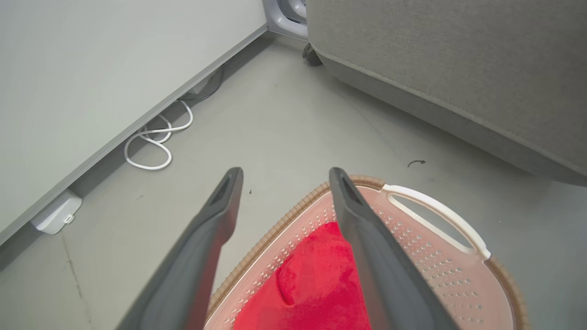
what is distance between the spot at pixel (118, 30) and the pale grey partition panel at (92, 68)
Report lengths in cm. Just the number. 9
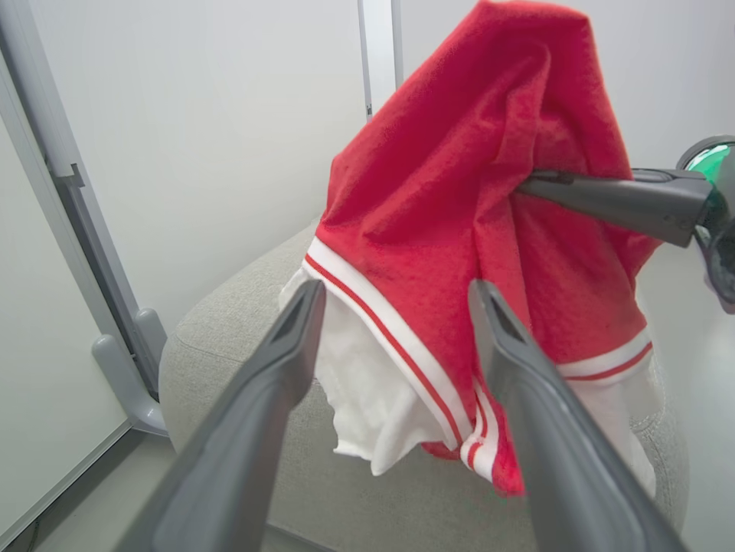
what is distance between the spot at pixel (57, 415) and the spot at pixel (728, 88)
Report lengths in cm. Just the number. 164
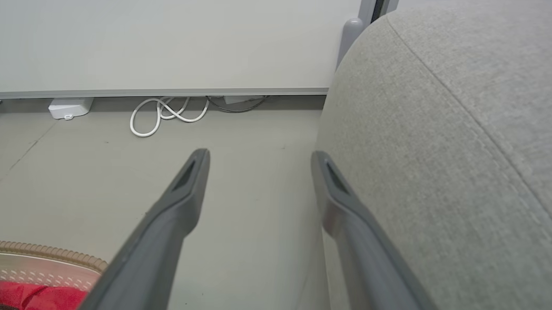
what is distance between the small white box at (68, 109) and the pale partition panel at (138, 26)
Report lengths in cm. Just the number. 33
